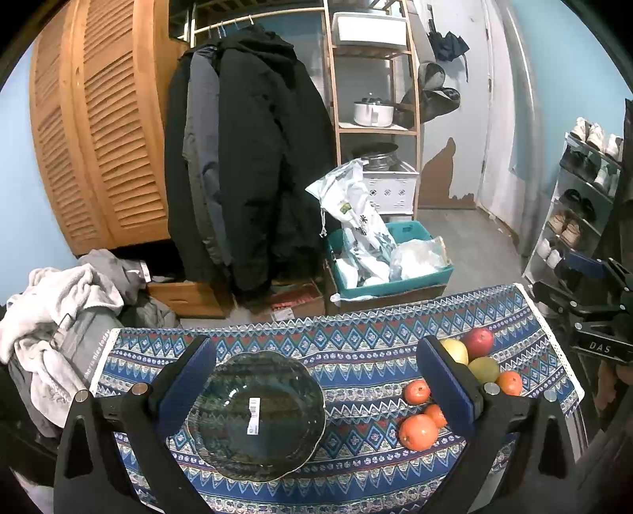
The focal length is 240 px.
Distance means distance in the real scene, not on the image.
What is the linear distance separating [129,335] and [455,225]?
186.9 centimetres

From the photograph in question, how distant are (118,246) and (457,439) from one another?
1.18 meters

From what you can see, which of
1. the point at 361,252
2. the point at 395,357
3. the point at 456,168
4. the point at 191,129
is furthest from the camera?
the point at 456,168

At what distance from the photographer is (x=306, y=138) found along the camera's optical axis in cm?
59.6

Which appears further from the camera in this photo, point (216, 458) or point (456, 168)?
point (456, 168)

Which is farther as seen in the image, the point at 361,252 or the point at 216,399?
the point at 361,252

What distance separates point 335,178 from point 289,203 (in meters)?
0.16

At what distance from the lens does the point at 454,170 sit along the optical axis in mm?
1514

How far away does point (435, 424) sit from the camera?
11.57 inches

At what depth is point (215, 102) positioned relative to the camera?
463mm

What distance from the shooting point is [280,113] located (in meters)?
0.53

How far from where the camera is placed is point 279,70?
1.762ft

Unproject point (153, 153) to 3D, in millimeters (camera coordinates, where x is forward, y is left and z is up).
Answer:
(538, 474, 333)

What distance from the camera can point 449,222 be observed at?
5.080 ft

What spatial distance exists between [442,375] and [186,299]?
3.345 feet

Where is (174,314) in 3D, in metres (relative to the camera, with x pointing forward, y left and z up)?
(0.929, 0.621, -0.212)

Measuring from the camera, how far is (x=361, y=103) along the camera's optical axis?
0.69 m
